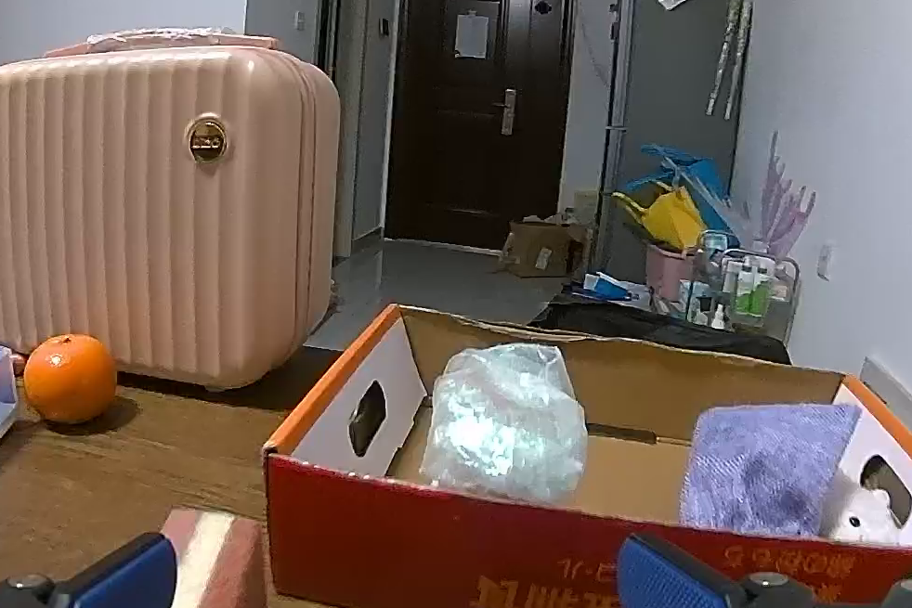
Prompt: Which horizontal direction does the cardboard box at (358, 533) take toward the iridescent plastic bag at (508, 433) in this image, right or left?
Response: Right

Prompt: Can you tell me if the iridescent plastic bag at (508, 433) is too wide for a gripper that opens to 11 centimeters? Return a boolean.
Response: False

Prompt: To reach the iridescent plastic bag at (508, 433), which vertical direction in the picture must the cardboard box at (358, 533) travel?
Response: Up

